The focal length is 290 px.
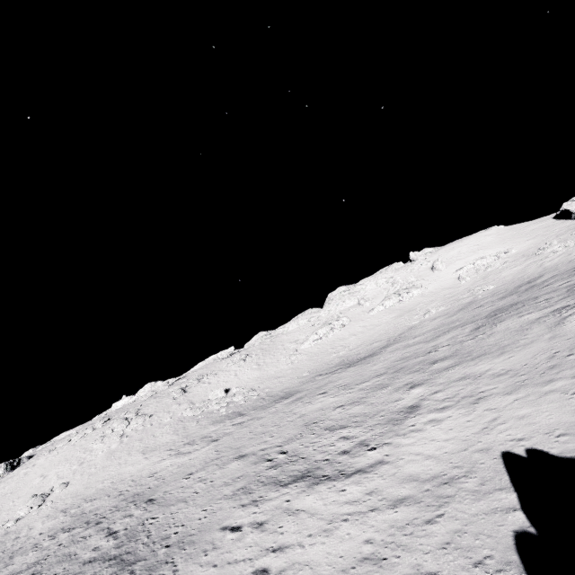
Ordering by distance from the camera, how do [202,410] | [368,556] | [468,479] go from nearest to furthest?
1. [368,556]
2. [468,479]
3. [202,410]

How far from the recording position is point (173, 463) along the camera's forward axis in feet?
86.9

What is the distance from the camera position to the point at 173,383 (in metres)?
56.2

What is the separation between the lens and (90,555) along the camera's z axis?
15805mm

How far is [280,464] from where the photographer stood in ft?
58.2

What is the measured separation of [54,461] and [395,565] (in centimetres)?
4924

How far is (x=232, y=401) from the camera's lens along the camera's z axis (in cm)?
4034

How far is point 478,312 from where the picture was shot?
1331 inches

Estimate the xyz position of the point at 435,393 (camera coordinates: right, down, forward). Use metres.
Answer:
(9.37, 6.70, 18.23)

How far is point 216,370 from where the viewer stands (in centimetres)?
5475

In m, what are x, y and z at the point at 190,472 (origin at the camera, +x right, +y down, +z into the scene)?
(-7.45, 14.24, 22.17)

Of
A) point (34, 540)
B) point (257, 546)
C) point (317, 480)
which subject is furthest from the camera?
point (34, 540)

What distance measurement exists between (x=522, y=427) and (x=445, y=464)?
11.8 ft

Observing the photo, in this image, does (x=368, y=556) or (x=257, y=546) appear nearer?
(x=368, y=556)

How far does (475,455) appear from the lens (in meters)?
11.9

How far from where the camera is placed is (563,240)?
152ft

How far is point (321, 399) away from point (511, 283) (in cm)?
3446

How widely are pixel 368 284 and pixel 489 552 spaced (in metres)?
69.5

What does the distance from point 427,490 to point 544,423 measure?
555cm

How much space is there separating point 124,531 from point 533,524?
20.4m

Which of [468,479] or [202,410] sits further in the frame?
[202,410]

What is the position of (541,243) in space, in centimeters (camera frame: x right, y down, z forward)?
(4442, -778, 5031)

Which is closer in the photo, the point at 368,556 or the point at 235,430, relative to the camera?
the point at 368,556
